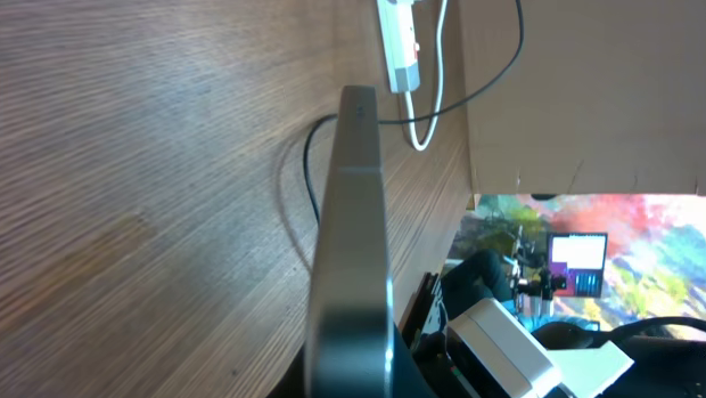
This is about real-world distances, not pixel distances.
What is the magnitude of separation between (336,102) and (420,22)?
0.28 m

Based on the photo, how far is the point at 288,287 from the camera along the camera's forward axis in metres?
0.29

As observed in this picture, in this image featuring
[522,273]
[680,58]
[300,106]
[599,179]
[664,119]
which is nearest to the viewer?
[300,106]

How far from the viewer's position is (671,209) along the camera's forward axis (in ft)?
6.26

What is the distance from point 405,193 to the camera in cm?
50.8

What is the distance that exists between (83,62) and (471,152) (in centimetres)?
79.2

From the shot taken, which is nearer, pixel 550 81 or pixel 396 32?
pixel 396 32

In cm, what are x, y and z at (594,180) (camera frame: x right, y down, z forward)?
(50.4, -3.8, 75.8)

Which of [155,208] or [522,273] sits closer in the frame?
[155,208]

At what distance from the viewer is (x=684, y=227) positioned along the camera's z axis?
191.6 centimetres

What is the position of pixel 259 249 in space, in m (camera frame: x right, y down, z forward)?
(-0.066, 0.035, 0.261)

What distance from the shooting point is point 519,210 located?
220.6 cm

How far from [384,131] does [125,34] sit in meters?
0.30

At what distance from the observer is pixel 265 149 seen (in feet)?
0.86

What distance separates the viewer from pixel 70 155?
158mm

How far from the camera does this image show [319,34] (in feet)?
1.03

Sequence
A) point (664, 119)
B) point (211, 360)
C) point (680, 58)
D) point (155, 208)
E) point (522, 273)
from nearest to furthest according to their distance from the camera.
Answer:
point (155, 208), point (211, 360), point (680, 58), point (664, 119), point (522, 273)

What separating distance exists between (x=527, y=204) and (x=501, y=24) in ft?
5.57

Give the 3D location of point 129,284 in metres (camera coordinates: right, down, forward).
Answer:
(-0.110, 0.042, 0.182)

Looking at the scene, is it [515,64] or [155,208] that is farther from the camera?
[515,64]

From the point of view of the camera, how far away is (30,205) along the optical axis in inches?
5.77

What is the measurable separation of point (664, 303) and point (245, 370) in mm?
2676

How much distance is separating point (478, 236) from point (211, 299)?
223.8 centimetres
